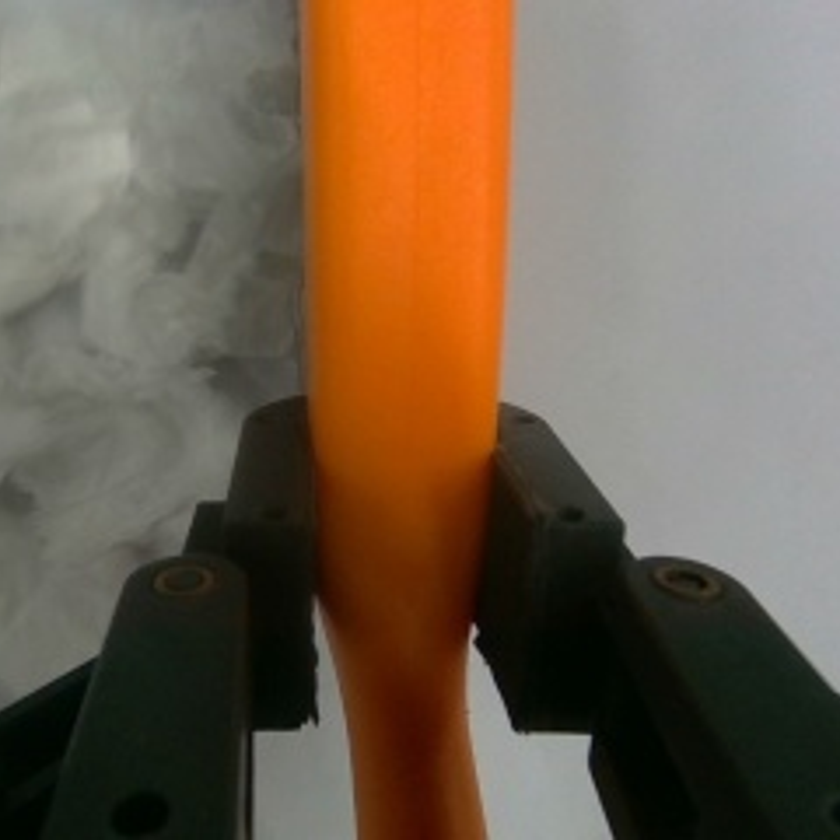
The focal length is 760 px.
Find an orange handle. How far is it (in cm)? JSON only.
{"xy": [407, 78], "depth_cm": 7.7}
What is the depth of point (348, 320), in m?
0.085
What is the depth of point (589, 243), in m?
0.163
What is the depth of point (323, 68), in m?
0.079
